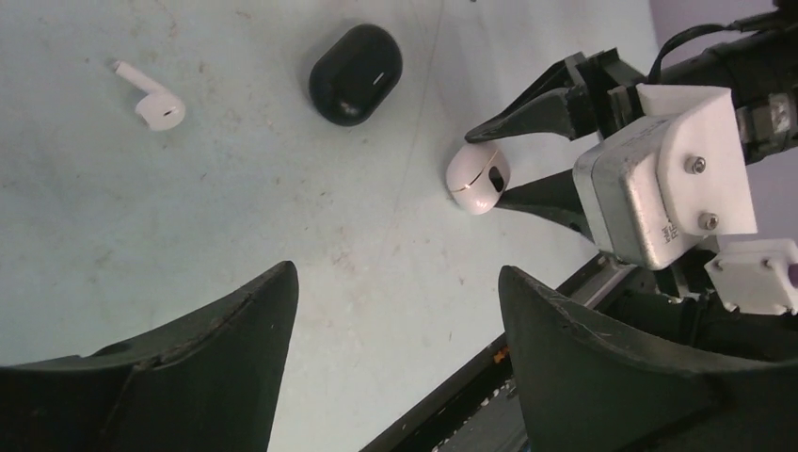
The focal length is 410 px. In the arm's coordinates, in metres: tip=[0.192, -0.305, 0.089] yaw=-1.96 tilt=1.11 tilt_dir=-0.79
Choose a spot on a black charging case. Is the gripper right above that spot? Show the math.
Black charging case: pixel (356, 74)
Where the gripper would land: (299, 271)
Error right in the image ≈ 0.019 m
Error up in the image ≈ 0.104 m
Image right, in the arm's axes = (cos(yaw), sin(yaw)) = (cos(-1.96), sin(-1.96)) = (-0.379, -0.925)
Image up, in the arm's axes = (-sin(yaw), cos(yaw)) = (0.925, -0.379)
Move = error right · image right + error up · image up = 0.019 · (-0.379, -0.925) + 0.104 · (0.925, -0.379) = (0.089, -0.057) m
Target = tip + move = (0.192, -0.305) + (0.089, -0.057) = (0.281, -0.362) m
Length of the move = √(0.089² + (-0.057)²) = 0.106 m
Lined up (within 0.02 m)? 0.106 ≥ 0.02, so no
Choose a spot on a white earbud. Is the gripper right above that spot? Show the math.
White earbud: pixel (162, 107)
Where the gripper would land: (299, 271)
Error right in the image ≈ -0.068 m
Error up in the image ≈ 0.069 m
Image right, in the arm's axes = (cos(yaw), sin(yaw)) = (cos(-1.96), sin(-1.96)) = (-0.379, -0.925)
Image up, in the arm's axes = (-sin(yaw), cos(yaw)) = (0.925, -0.379)
Move = error right · image right + error up · image up = -0.068 · (-0.379, -0.925) + 0.069 · (0.925, -0.379) = (0.090, 0.037) m
Target = tip + move = (0.192, -0.305) + (0.090, 0.037) = (0.282, -0.268) m
Length of the move = √(0.090² + 0.037²) = 0.097 m
Lined up (within 0.02 m)? 0.097 ≥ 0.02, so no
